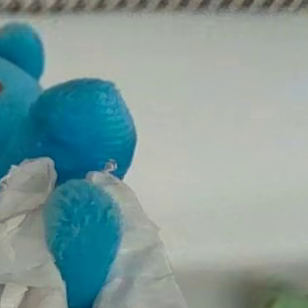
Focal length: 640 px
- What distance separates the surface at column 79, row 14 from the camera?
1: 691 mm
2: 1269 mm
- 1: 691 mm
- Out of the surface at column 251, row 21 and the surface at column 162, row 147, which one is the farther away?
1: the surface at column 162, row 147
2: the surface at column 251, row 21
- 2: the surface at column 251, row 21
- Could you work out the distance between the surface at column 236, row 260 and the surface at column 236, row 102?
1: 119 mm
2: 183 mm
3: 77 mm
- 2: 183 mm
